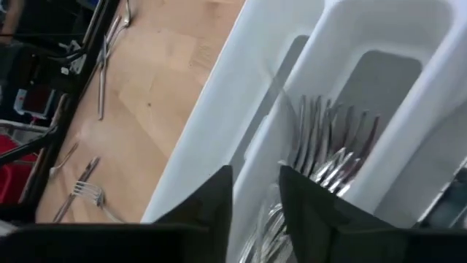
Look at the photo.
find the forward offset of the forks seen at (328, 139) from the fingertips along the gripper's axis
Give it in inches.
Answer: About 1.6 in.
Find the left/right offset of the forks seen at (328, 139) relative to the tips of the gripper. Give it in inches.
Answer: 1.9 in right.
